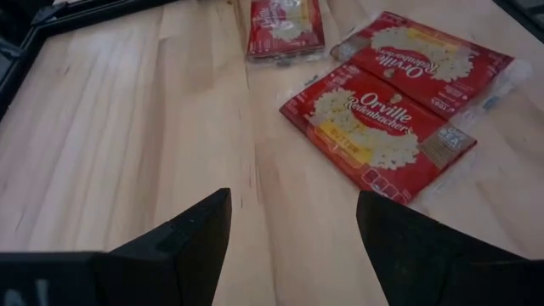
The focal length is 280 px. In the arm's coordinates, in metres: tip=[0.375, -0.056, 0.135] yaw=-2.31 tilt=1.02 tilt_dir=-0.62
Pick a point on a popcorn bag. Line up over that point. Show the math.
Popcorn bag: at (392, 144)
Going straight down, the gripper lands at: (321, 284)
Gap right in the image ≈ 0.077 m
Gap up in the image ≈ 0.110 m
Image right, in the arm's axes = (cos(yaw), sin(yaw)) = (cos(-2.31), sin(-2.31)) = (-0.674, -0.739)
Image up, in the arm's axes = (-sin(yaw), cos(yaw)) = (0.739, -0.674)
Move = gap right × image right + gap up × image up = 0.077 × (-0.674, -0.739) + 0.110 × (0.739, -0.674) = (0.029, -0.131) m
Target = tip + move = (0.375, -0.056) + (0.029, -0.131) = (0.404, -0.187) m
Length of the move = √(0.029² + (-0.131)²) = 0.134 m
Lined up before moving (within 0.02 m)? 0.134 ≥ 0.02, so no
